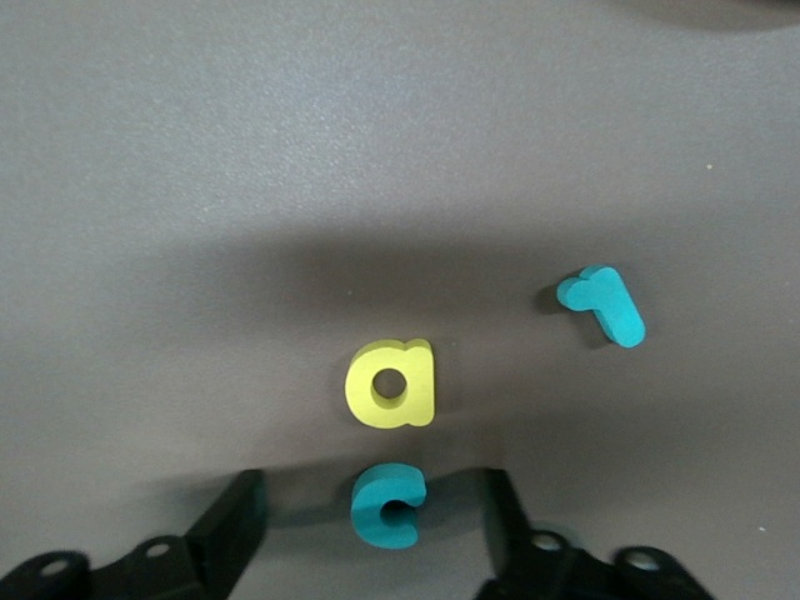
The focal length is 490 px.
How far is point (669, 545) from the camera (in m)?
0.162
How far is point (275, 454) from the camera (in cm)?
14.6
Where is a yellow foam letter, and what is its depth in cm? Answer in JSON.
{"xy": [413, 359], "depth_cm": 13.9}
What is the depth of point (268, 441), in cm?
14.5
